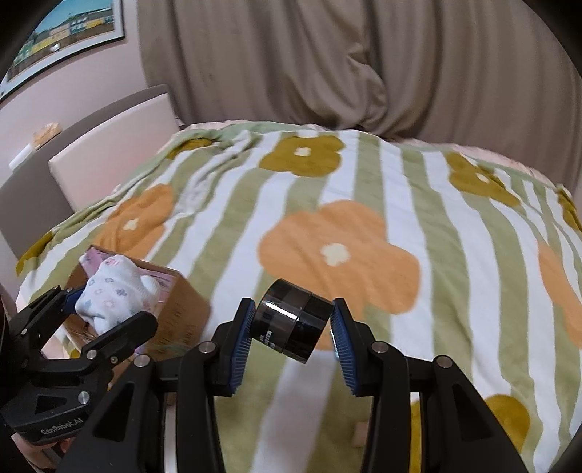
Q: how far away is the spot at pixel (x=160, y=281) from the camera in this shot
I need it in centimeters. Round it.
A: 28 centimeters
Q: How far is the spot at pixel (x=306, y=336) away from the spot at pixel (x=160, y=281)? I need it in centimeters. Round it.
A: 27 centimeters
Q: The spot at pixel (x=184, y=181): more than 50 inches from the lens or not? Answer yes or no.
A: no
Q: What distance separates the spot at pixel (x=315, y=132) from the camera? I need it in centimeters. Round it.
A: 70 centimeters
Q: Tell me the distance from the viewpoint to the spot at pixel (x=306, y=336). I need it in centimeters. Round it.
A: 10 centimeters
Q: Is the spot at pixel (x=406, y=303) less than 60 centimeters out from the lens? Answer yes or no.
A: yes
